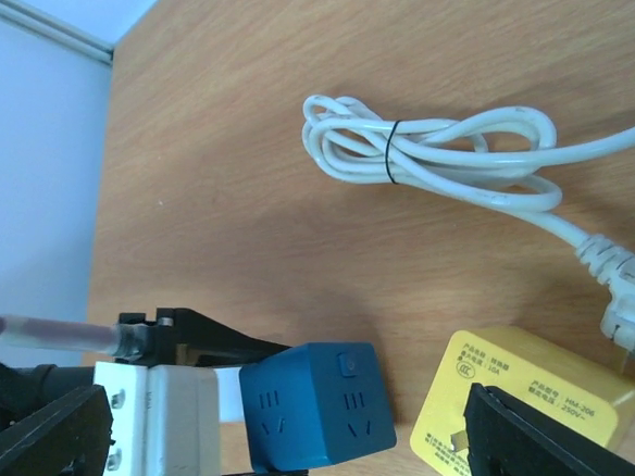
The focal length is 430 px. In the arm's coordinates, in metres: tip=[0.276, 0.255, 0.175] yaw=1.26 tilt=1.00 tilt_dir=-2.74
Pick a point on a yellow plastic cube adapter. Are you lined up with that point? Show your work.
Yellow plastic cube adapter: at (523, 365)
Where the gripper would land if lowered straight down: (529, 383)
Gap right in the picture ≈ 0.017 m
Gap up in the picture ≈ 0.009 m
Picture right, in the arm's axes = (cos(yaw), sin(yaw)) = (cos(1.26), sin(1.26)) = (0.306, 0.952)
Picture up, in the arm's axes = (-sin(yaw), cos(yaw)) = (-0.952, 0.306)
Move = gap right · picture right + gap up · picture up = 0.017 · (0.306, 0.952) + 0.009 · (-0.952, 0.306) = (-0.003, 0.019) m
Goal = tip + move = (0.276, 0.255) + (-0.003, 0.019) = (0.273, 0.274) m
Length of the move = √((-0.003)² + 0.019²) = 0.019 m
Lined up (within 0.02 m)? 0.019 < 0.02, so yes
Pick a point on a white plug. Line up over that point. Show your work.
White plug: at (622, 307)
Where the gripper would land if lowered straight down: (529, 383)
Gap right in the picture ≈ 0.045 m
Gap up in the picture ≈ 0.031 m
Picture right, in the arm's axes = (cos(yaw), sin(yaw)) = (cos(1.26), sin(1.26)) = (0.306, 0.952)
Picture up, in the arm's axes = (-sin(yaw), cos(yaw)) = (-0.952, 0.306)
Move = gap right · picture right + gap up · picture up = 0.045 · (0.306, 0.952) + 0.031 · (-0.952, 0.306) = (-0.016, 0.052) m
Goal = tip + move = (0.276, 0.255) + (-0.016, 0.052) = (0.260, 0.307) m
Length of the move = √((-0.016)² + 0.052²) = 0.054 m
Lined up to begin with (within 0.02 m)? 0.054 ≥ 0.02, so no
